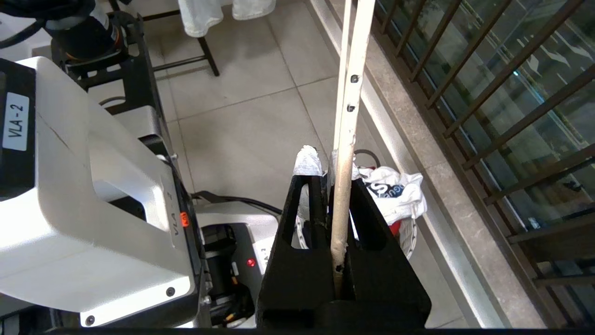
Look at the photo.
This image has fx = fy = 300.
<question>Tell me how far into the scene pixel 492,35 sits, measured from the camera. Measure in m.</question>
<answer>roughly 0.78 metres</answer>
<question>Tell me how far into the scene pixel 300,35 sits, measured from the camera. Measure in m.</question>
<answer>roughly 1.66 metres</answer>
<question>Tell me how far into the scene pixel 317,56 sits, measured from the camera. Measure in m.</question>
<answer>roughly 1.60 metres</answer>
<question>Tell me how far into the scene pixel 494,25 sits, measured from the camera. Measure in m.</question>
<answer>roughly 0.77 metres</answer>
<question>Tell me how far into the scene pixel 276,140 sits, measured from the camera. Measure in m.</question>
<answer>roughly 1.42 metres</answer>
<question>Tell me how far into the scene pixel 434,167 sits, measured from the camera. Measure in m.</question>
<answer>roughly 1.06 metres</answer>
<question>How far is pixel 494,25 to pixel 434,167? Measure in m.</question>
<answer>roughly 0.47 metres</answer>
